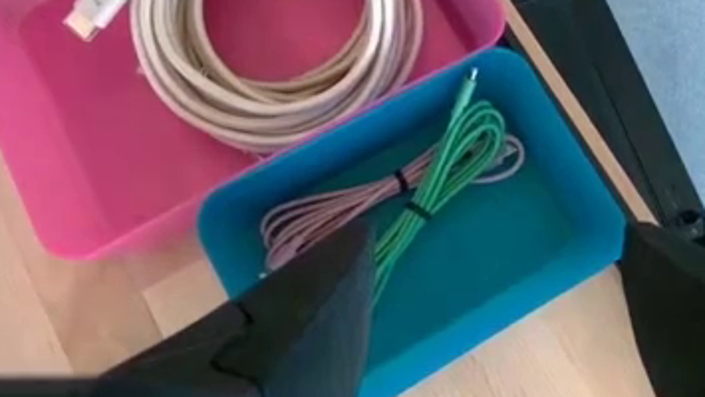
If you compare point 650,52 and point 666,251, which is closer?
point 666,251

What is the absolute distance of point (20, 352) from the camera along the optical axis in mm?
384

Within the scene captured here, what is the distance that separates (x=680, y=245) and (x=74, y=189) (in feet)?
1.17

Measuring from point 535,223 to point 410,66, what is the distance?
0.12 m

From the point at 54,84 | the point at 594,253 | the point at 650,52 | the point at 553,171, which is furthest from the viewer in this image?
the point at 650,52

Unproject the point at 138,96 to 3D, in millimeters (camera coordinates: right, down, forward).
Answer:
(-126, -62, 403)

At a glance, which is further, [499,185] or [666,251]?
[499,185]

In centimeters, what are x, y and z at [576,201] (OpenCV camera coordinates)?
(12.5, 0.2, 34.6)

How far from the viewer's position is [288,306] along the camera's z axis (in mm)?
76

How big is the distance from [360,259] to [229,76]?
0.938 ft

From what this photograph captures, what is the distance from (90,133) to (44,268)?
0.08 m

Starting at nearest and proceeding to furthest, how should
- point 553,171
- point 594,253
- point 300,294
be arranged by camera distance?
point 300,294 → point 594,253 → point 553,171

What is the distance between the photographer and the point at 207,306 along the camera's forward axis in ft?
1.25

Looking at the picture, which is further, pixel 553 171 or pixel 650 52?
pixel 650 52

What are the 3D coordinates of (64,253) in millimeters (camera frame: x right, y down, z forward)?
(-133, 24, 328)

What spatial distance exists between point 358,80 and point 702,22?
3.888 feet

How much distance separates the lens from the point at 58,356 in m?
0.38

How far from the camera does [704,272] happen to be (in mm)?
79

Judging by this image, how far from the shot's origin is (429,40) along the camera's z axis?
393 mm

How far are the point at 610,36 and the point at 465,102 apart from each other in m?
0.51

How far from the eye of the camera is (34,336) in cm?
38.5

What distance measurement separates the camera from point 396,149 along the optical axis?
38.1 centimetres

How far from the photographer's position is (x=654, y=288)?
0.09 metres
